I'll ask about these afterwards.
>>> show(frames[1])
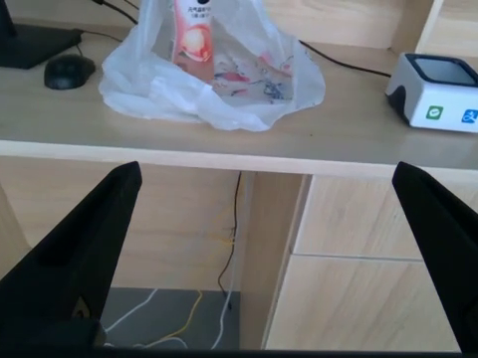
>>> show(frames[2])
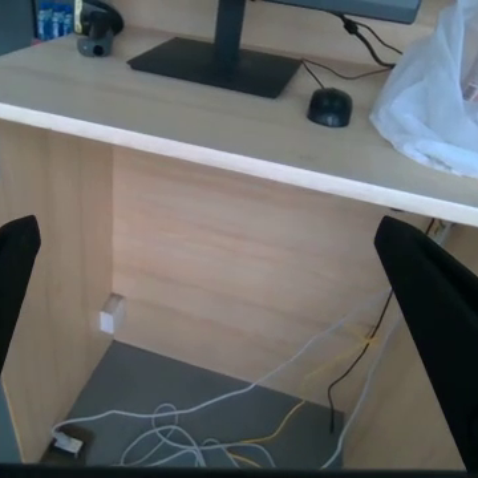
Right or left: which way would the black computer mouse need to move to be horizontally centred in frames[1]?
right
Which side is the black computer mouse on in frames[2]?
right
